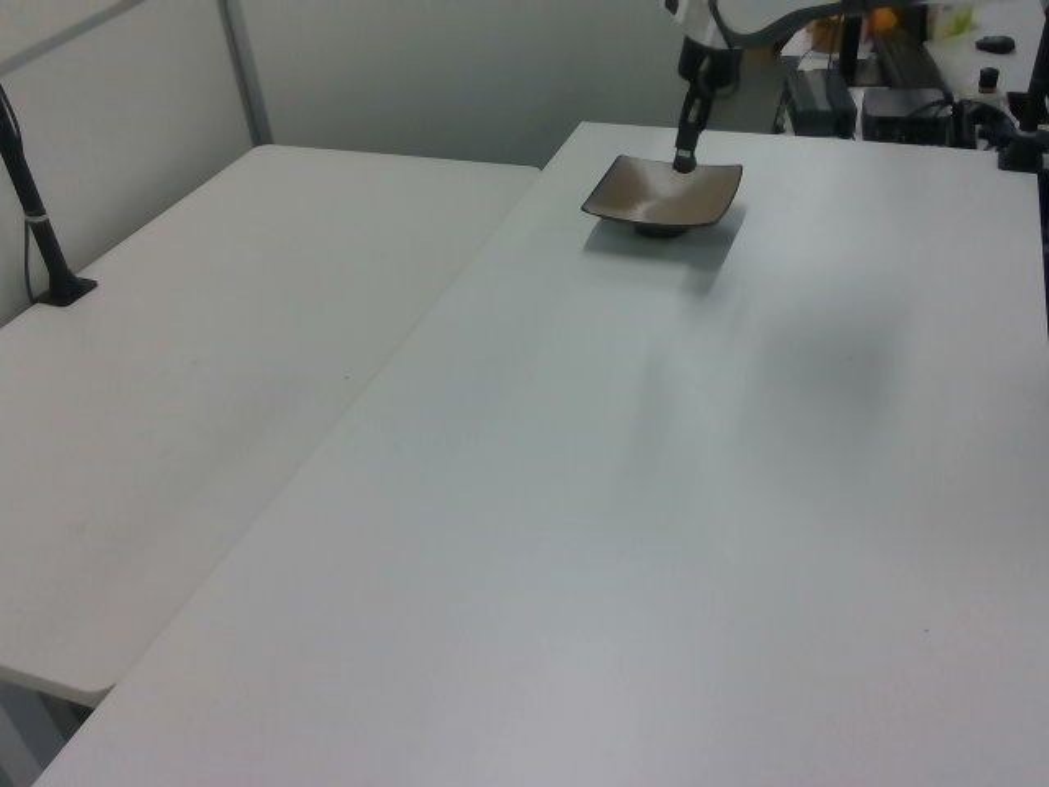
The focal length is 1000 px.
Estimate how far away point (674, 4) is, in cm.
123.9
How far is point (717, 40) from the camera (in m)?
1.19
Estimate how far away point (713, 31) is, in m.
1.19
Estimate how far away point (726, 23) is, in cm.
107.2
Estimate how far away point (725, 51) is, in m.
1.23
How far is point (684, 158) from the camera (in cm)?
132.6
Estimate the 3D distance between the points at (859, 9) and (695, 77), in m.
0.27
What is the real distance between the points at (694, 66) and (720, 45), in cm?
4.6
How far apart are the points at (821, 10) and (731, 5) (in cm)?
9.5
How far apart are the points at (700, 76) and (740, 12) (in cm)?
18.4
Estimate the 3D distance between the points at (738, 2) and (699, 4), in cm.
14.2
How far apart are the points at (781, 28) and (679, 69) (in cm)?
22.6
